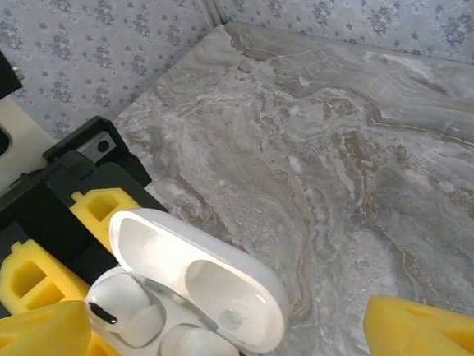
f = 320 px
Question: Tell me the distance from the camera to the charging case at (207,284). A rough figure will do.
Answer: approximately 3 inches

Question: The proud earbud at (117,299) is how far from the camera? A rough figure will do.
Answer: approximately 3 inches

